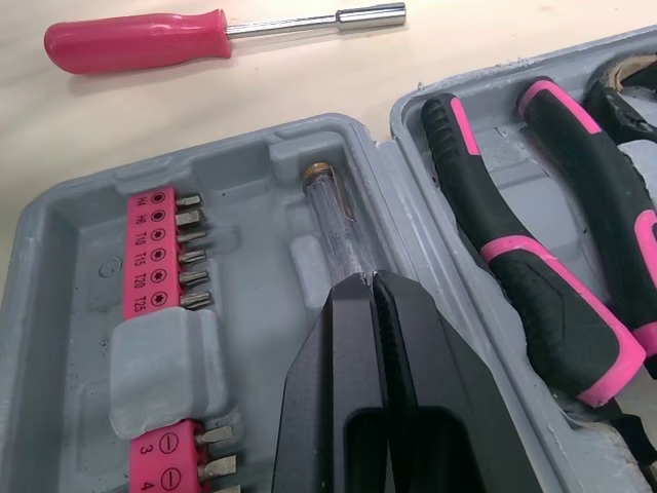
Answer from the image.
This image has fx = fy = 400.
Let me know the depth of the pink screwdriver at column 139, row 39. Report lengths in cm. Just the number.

19.8

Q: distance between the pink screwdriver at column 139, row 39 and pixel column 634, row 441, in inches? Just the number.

9.6

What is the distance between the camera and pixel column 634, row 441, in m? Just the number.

0.088

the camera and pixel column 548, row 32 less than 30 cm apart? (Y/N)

Y

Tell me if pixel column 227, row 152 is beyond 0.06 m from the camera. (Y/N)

Y

